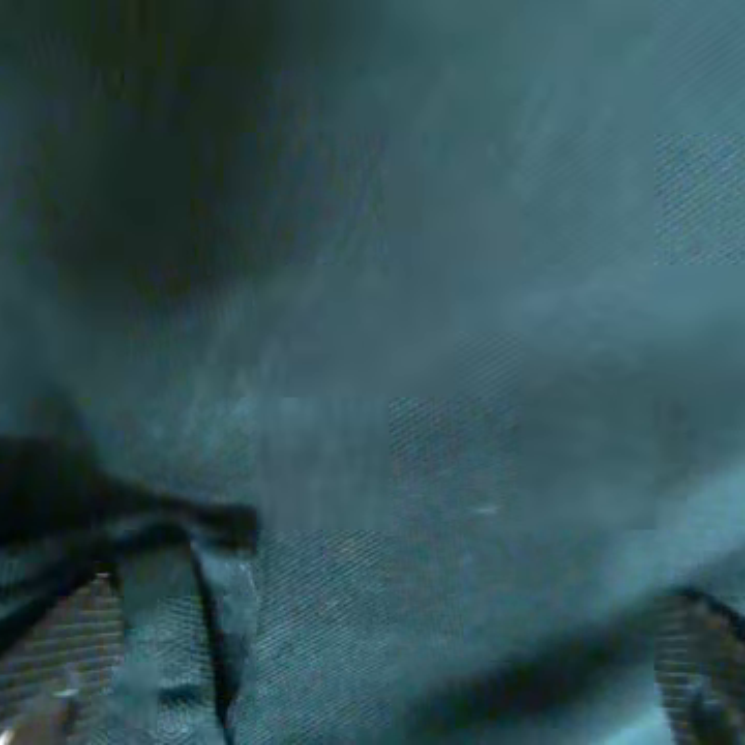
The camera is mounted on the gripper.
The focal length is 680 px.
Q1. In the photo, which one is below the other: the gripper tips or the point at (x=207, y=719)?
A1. the point at (x=207, y=719)

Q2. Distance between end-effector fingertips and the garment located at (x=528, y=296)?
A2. 48 mm

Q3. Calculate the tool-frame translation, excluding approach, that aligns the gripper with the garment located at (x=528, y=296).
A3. right 19 mm; up 43 mm

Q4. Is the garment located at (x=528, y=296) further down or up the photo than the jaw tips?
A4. up

